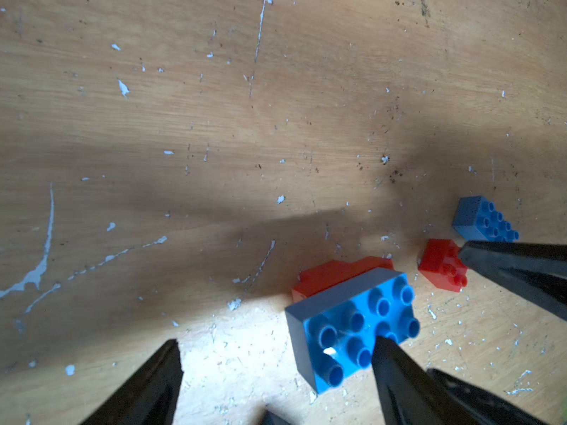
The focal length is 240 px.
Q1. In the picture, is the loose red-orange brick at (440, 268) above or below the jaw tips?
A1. above

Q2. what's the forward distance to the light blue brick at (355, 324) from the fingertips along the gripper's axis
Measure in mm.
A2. approximately 16 mm

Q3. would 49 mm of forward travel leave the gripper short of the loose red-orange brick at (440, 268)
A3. yep

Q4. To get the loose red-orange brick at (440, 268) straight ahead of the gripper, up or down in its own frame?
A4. down

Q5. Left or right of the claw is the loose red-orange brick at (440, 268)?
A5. right

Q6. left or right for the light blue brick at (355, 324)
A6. right

